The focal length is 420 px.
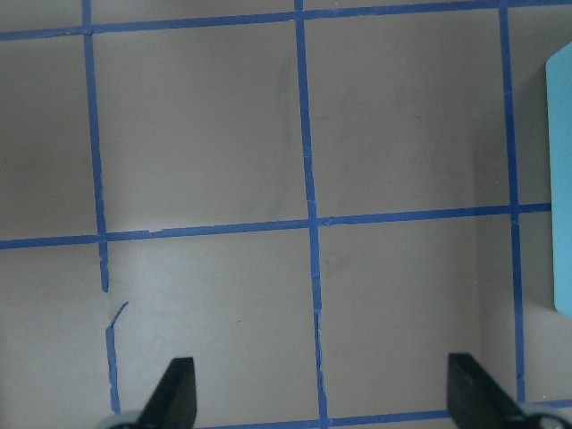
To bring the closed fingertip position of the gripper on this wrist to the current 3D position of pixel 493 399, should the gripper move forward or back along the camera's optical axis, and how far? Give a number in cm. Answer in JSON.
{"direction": "back", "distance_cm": 4.7}

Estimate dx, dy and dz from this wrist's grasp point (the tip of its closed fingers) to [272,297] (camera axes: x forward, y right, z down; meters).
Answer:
(0.329, -0.030, 0.040)

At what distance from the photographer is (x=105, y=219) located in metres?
0.48

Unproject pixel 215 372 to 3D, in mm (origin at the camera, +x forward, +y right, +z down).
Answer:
(492, -85, 187)

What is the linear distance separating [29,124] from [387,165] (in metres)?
0.42

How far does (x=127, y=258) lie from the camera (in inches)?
19.16

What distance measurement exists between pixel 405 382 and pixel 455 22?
1.398ft

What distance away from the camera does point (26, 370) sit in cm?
49.1

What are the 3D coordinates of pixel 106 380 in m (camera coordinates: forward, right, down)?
(0.492, -0.215, 0.197)

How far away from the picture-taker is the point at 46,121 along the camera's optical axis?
1.574ft

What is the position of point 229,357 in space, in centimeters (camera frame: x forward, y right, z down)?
(49.2, -6.9, 17.0)

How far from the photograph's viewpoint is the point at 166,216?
0.48 meters

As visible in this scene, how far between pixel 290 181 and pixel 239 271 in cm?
12.1

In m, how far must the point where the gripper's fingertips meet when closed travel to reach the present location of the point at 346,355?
0.35

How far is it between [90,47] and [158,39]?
0.259 ft

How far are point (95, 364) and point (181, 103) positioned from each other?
12.75 inches

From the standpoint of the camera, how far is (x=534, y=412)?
49.7cm

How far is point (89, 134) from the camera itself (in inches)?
18.93

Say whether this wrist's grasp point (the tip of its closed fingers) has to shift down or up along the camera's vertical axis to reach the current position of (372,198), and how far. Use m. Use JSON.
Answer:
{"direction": "up", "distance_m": 0.076}

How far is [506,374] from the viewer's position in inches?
19.51

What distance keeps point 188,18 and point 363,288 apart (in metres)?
0.37

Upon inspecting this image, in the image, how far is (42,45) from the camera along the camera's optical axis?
1.562 feet
